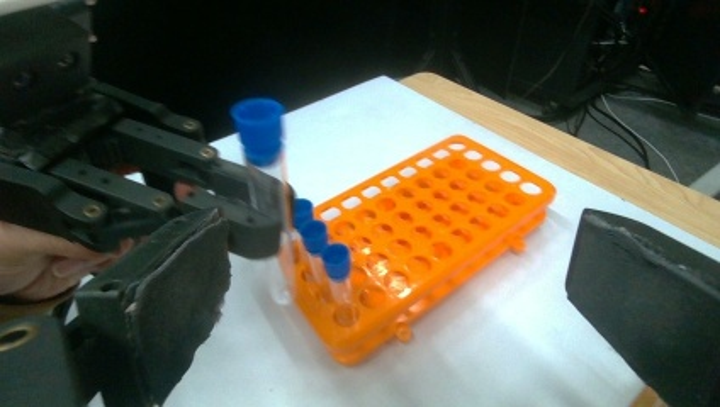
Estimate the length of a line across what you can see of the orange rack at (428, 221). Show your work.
Physical size ≈ 12.8 cm
Edges: (368, 179), (456, 289)
Size in pixels = √((456 - 368)² + (289 - 179)²) = 141 px
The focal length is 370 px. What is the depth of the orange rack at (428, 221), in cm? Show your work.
Distance from the camera = focal length · physical size / size in pixels = 370 · 12.8 / 141 = 33.6 cm
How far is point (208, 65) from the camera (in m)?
0.934
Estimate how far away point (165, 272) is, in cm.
6.5
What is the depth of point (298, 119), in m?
0.541
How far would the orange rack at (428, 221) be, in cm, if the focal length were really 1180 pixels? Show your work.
Distance from the camera = focal length · physical size / size in pixels = 1180 · 12.8 / 141 = 107.1 cm
